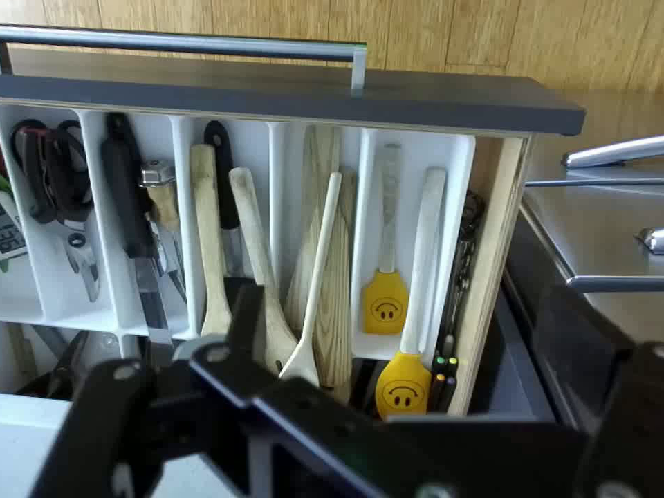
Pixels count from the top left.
[INFO] deeper object, the white divided tray seen at x=4, y=298 vs point x=69, y=74: white divided tray seen at x=4, y=298
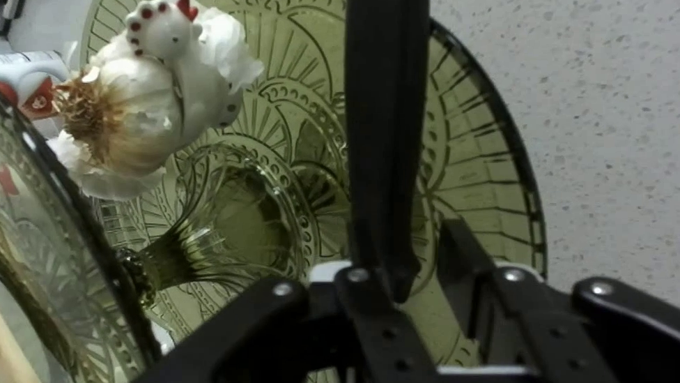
[INFO] deeper object, point x=179, y=18 vs point x=547, y=216: point x=547, y=216
